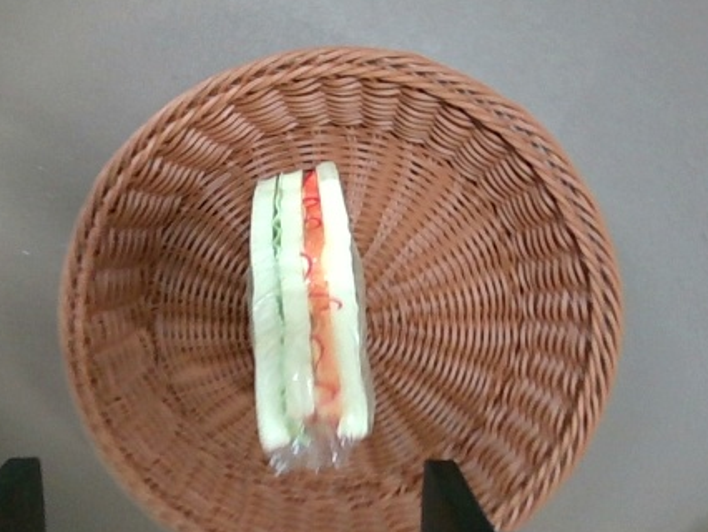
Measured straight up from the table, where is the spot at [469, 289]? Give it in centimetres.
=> 1.9 centimetres
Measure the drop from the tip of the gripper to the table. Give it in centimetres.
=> 22.9 centimetres
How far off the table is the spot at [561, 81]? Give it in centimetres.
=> 0.0 centimetres
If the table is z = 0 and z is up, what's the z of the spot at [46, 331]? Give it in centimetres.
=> 0.0 centimetres
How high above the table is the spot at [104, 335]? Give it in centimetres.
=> 3.9 centimetres
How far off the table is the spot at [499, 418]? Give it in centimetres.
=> 2.3 centimetres
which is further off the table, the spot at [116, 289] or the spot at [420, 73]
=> the spot at [420, 73]
